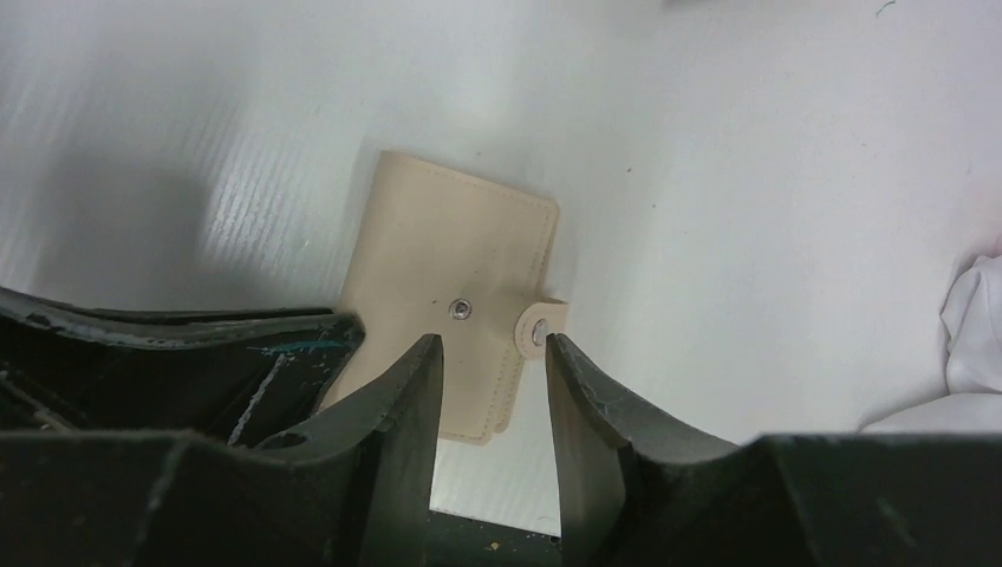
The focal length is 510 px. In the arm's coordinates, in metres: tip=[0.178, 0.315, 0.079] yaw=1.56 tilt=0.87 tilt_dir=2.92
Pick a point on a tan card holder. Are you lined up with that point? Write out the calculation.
Tan card holder: at (447, 271)
Spot straight below the gripper: (460, 320)
Error right in the image ≈ -0.005 m
Error up in the image ≈ 0.020 m
Image right, in the arm's axes = (cos(yaw), sin(yaw)) = (cos(1.56), sin(1.56)) = (0.011, 1.000)
Image up, in the arm's axes = (-sin(yaw), cos(yaw)) = (-1.000, 0.011)
Move = error right · image right + error up · image up = -0.005 · (0.011, 1.000) + 0.020 · (-1.000, 0.011) = (-0.020, -0.005) m
Goal = tip + move = (0.178, 0.315) + (-0.020, -0.005) = (0.158, 0.310) m
Distance to move = √((-0.020)² + (-0.005)²) = 0.021 m
Lined up (within 0.02 m)? 0.021 ≥ 0.02, so no
